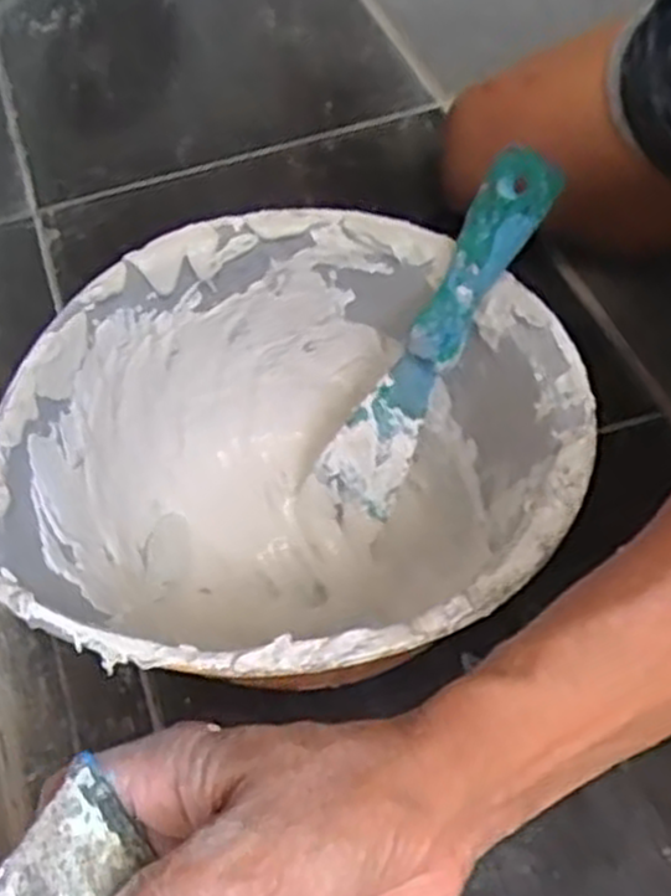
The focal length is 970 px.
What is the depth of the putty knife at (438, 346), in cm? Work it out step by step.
Edges: (533, 150), (344, 504)
Actual size across the line of sight ≈ 17.8 cm
Size in pixels = √((533 - 344)² + (504 - 150)²) = 401 px
Distance from the camera = focal length × actual size / size in pixels = 970 × 17.8 / 401 = 43.1 cm
